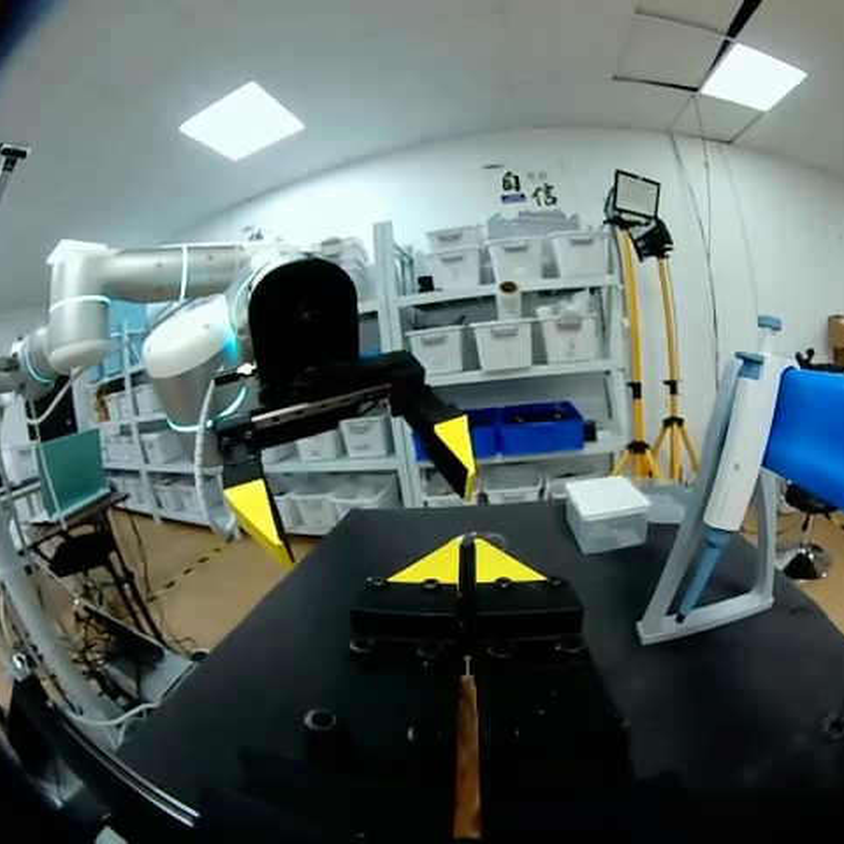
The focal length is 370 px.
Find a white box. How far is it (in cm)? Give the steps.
Pixel: (503, 338)
Edges: (478, 346), (531, 343)
Apparent span = sqrt((531 - 478)**2 + (346 - 343)**2) = 53 px
True span ~ 24.7 cm
Distance from the camera = focal length * true span / apparent span = 370 * 24.7 / 53 = 172.4 cm
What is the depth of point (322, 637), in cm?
34.9
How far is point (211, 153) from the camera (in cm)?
154.5
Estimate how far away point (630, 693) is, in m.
0.230
